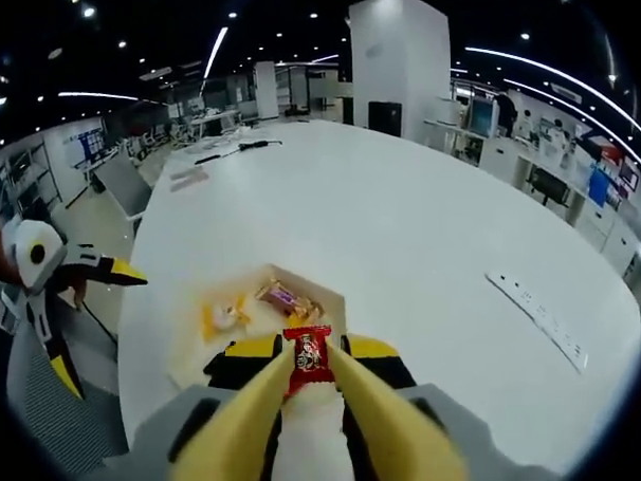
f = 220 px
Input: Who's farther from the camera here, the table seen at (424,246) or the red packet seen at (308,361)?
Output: The table.
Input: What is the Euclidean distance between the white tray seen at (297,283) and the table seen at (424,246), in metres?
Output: Around 0.235 metres.
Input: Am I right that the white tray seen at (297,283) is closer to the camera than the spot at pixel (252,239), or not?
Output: Yes.
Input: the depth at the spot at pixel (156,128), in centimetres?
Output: Around 451.0 centimetres.
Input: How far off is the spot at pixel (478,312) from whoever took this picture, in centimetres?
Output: Around 24.8 centimetres.
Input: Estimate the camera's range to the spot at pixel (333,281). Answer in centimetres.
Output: Around 31.3 centimetres.
